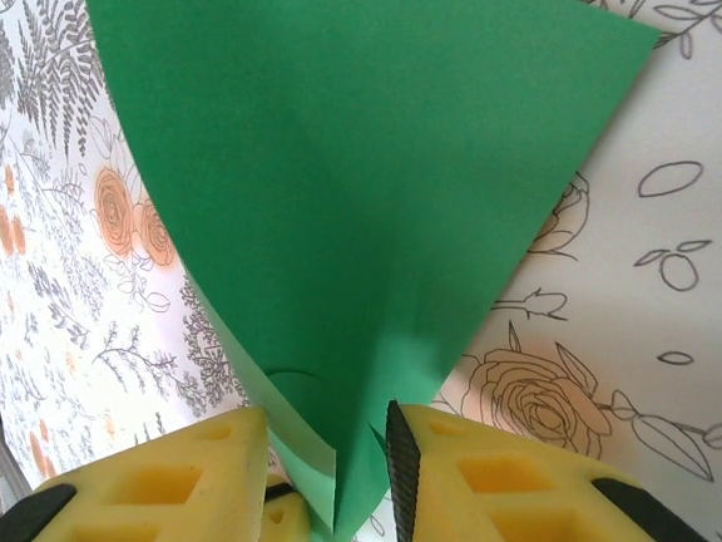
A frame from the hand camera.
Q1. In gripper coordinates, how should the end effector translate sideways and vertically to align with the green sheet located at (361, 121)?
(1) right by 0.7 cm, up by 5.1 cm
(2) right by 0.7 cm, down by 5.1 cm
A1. 1

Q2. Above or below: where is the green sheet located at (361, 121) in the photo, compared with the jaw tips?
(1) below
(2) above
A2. 2

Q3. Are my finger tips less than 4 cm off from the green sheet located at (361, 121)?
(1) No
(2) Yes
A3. 1

